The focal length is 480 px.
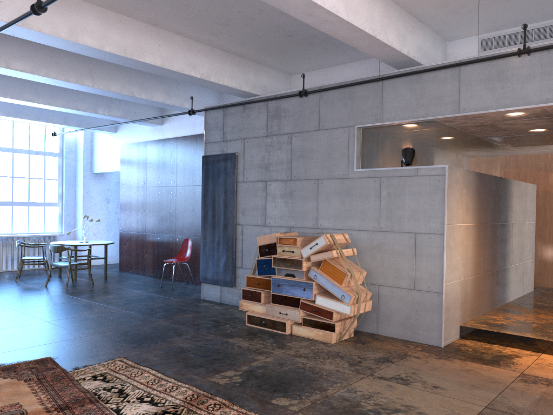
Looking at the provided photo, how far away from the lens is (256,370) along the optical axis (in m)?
4.69

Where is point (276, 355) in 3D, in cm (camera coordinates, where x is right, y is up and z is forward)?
(-22, -150, 519)

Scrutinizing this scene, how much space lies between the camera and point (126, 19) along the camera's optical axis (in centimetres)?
598

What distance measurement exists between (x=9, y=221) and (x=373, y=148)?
389 inches

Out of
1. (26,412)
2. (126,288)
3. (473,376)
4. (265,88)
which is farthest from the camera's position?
(126,288)

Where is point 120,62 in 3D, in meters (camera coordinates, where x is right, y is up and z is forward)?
(-2.30, 2.02, 6.24)

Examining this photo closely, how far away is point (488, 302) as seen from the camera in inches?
272

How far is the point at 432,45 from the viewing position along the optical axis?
630 centimetres

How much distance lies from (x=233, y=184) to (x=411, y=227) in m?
3.21

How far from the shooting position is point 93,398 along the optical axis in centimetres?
387

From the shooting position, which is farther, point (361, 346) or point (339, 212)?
point (339, 212)

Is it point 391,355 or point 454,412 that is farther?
point 391,355

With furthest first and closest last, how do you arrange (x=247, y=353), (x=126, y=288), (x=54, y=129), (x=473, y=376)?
1. (x=54, y=129)
2. (x=126, y=288)
3. (x=247, y=353)
4. (x=473, y=376)

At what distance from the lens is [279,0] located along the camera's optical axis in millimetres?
4316

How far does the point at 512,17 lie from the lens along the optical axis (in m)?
5.79

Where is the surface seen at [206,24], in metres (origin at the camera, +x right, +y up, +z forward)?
(-1.17, 2.50, 6.20)

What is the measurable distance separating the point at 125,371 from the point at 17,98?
20.8 feet

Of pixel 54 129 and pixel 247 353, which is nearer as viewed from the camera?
pixel 247 353

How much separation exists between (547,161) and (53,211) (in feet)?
38.9

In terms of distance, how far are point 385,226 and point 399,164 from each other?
81 centimetres

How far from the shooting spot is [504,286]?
24.6ft

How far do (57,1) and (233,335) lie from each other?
4359 mm

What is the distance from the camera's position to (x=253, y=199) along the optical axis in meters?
7.61
